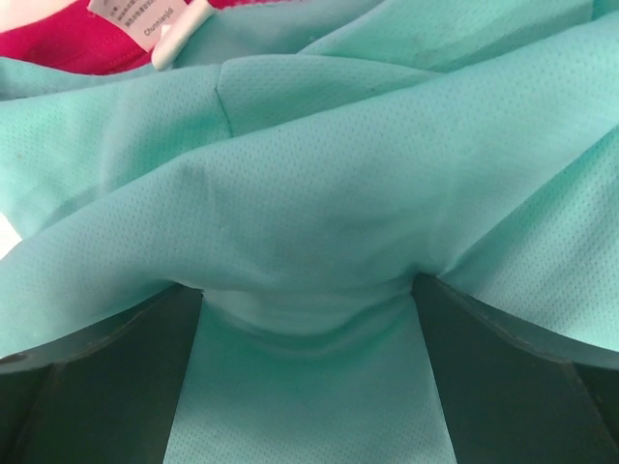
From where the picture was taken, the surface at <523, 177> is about 11.0 cm away.
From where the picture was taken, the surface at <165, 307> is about 11.4 cm away.
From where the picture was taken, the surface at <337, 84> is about 10.3 cm away.
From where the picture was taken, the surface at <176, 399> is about 12.1 cm away.
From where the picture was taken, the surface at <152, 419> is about 10.3 cm away.
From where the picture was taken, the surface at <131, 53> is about 14.1 cm away.
